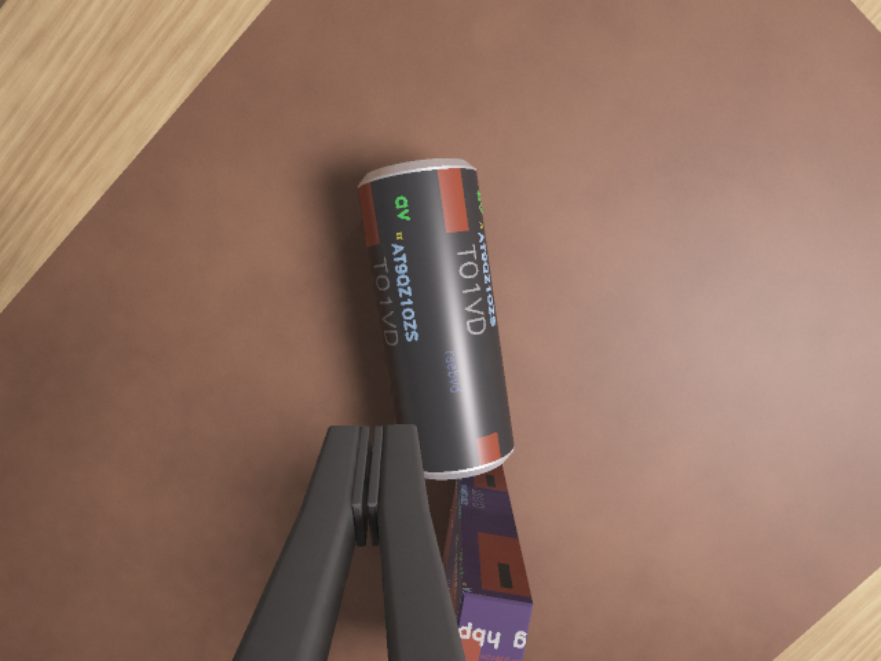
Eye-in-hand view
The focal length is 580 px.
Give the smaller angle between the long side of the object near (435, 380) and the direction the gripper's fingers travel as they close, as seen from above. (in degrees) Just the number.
82

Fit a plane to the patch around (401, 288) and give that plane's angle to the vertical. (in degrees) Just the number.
63

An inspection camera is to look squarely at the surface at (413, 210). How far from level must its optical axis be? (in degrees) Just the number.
86

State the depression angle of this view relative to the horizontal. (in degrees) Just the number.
83

